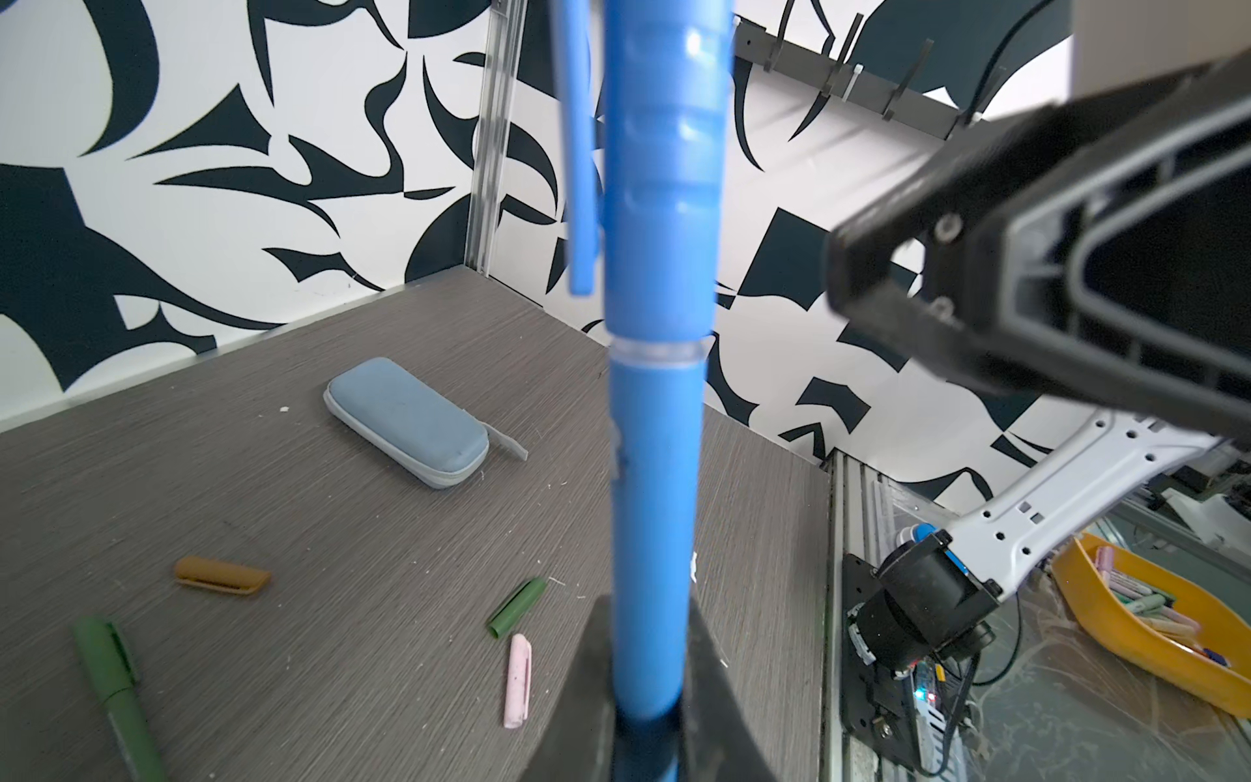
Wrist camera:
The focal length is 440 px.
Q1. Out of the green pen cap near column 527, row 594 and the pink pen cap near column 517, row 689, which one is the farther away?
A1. The green pen cap

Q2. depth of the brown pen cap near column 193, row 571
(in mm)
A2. 316 mm

